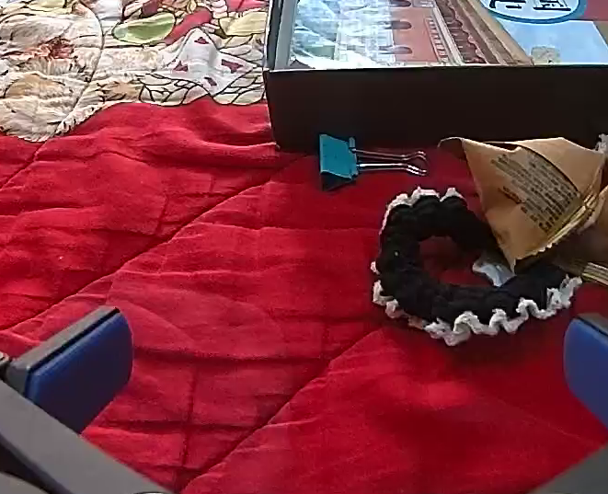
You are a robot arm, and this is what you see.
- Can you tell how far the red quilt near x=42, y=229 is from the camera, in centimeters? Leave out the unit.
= 28.0
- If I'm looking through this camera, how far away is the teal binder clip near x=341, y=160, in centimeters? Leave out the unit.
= 29.2
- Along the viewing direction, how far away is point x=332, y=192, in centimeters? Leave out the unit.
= 28.7
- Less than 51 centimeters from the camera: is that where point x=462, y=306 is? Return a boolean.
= true
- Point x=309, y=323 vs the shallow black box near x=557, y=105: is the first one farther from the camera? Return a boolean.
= false
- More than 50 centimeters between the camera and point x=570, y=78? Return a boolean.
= false
